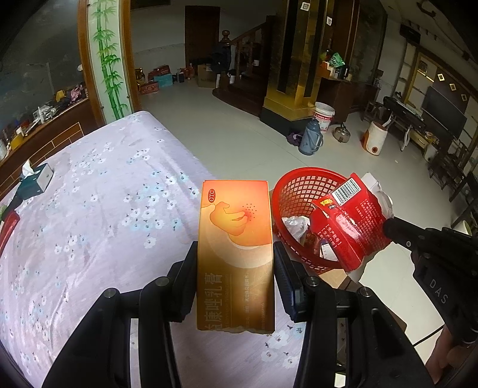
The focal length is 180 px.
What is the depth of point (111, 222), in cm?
27.6
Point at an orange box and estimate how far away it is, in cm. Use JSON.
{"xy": [234, 300], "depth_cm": 9.1}
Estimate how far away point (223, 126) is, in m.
2.034
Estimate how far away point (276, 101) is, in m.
1.816
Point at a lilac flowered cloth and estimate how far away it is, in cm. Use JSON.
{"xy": [116, 213], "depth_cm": 28.9}
